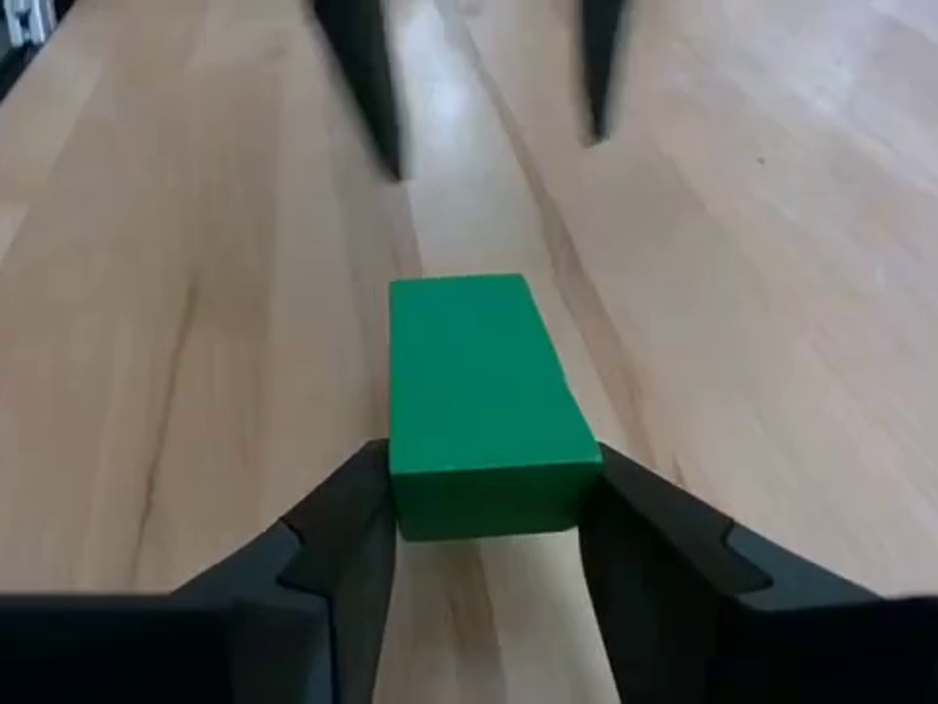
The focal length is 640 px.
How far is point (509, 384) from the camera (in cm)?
10.2
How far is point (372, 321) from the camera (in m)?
0.178
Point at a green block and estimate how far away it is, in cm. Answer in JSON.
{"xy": [493, 452], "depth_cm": 8.9}
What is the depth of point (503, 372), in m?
0.104
